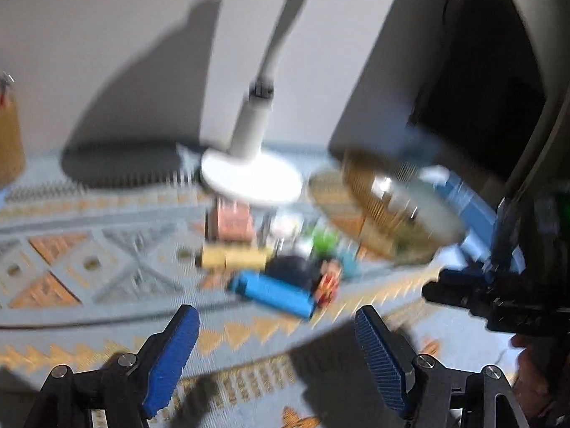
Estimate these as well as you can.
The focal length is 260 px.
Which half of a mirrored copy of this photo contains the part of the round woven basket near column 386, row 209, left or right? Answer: Left.
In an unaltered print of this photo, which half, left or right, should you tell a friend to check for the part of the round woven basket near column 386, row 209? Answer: Right.
